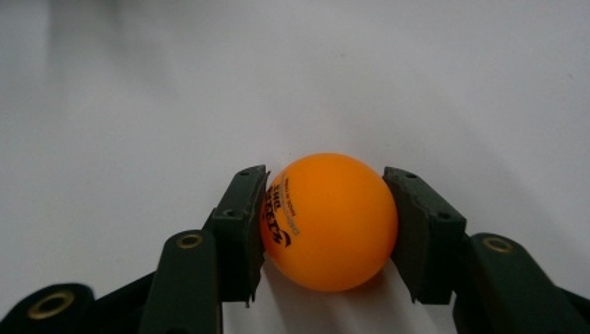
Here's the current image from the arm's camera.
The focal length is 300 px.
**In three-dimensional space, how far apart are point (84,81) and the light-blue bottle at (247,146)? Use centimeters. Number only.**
no light-blue bottle visible

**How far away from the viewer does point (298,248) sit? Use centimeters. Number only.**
6.3

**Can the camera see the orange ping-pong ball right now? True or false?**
true

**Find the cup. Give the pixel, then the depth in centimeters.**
cup not found

